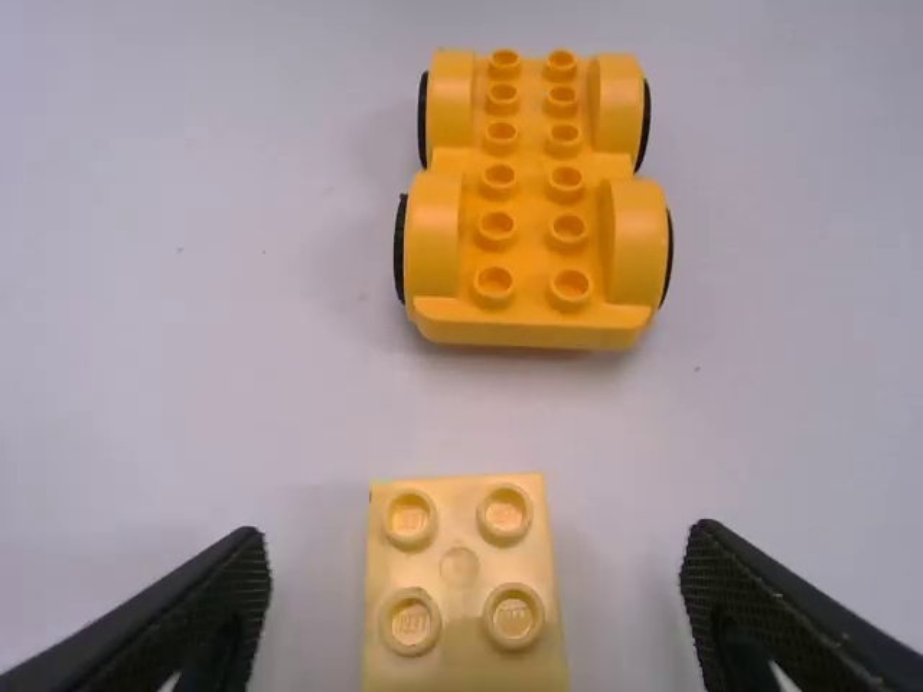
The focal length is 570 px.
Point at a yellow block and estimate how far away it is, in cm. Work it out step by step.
Location: (463, 613)
Edges: (367, 583), (554, 583)
Span in pixels = 554 - 367 = 187 px
True span ≈ 3.1 cm
Depth = focal length * true span / span in pixels = 570 * 3.1 / 187 = 9.4 cm
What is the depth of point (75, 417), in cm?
13.0
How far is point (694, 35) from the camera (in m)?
0.207
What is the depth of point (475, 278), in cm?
11.9
